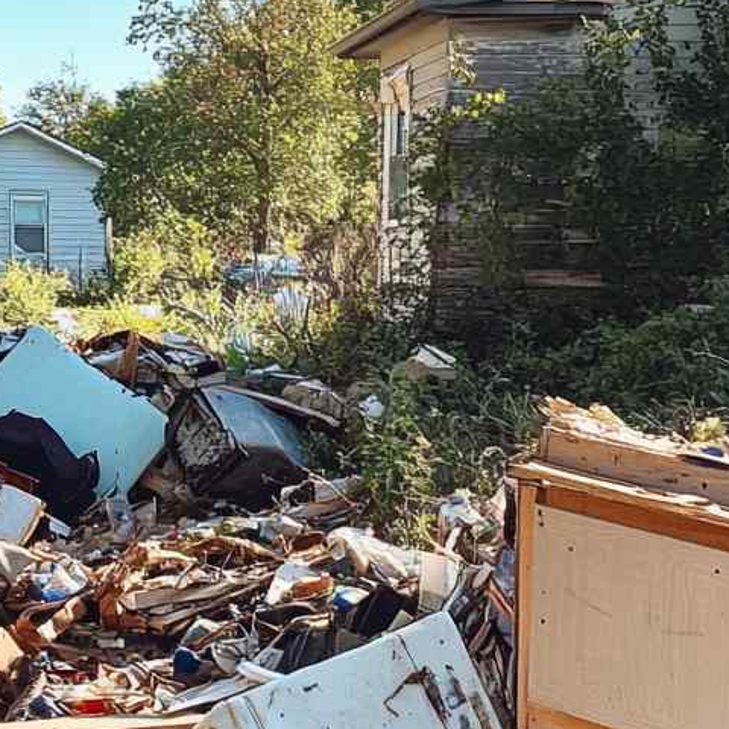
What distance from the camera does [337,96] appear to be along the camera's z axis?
28.7 metres

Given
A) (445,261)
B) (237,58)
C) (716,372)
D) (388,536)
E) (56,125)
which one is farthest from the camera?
(56,125)

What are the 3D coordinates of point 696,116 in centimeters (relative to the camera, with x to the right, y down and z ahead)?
(278, -209, 1179)

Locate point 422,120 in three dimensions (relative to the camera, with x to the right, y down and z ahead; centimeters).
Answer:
(52, -218, 1240)

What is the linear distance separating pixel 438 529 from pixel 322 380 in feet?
16.7

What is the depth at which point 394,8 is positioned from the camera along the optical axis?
13.4 meters

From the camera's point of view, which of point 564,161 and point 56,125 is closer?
point 564,161

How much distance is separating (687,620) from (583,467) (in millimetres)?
655

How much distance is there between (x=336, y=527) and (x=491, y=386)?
2.67 meters

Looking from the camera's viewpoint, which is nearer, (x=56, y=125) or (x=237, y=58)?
(x=237, y=58)

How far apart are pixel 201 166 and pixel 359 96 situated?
380 centimetres

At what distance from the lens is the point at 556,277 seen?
12282mm

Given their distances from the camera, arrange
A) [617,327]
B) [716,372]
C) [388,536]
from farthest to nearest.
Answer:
[617,327]
[716,372]
[388,536]

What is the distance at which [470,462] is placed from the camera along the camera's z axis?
8161 millimetres

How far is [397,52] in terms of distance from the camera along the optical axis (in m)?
14.6

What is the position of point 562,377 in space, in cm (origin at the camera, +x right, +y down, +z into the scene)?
(149, 10, 1057)

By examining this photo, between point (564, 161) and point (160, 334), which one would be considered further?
point (160, 334)

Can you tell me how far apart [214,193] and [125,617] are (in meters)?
24.2

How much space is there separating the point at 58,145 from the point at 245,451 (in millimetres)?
24025

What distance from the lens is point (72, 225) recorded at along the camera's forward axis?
31.6 metres

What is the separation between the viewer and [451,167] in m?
12.1

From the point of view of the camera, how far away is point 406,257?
1371 centimetres

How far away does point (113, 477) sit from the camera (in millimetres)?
8768
